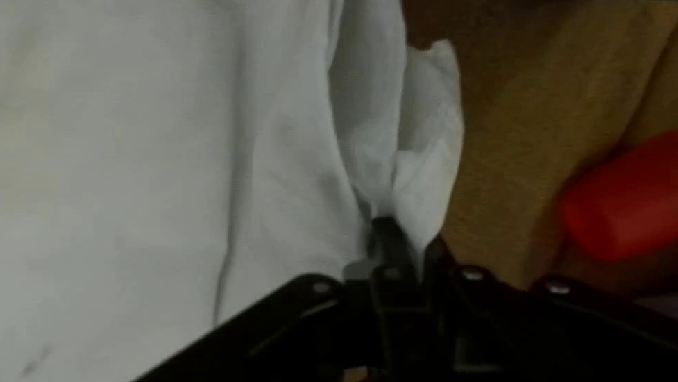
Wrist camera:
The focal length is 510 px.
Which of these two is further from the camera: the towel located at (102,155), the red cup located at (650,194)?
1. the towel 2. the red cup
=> 2
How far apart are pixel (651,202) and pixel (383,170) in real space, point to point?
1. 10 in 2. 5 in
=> 1
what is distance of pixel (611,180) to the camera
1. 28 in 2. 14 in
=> 2
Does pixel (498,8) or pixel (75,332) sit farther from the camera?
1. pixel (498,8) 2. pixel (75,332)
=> 1
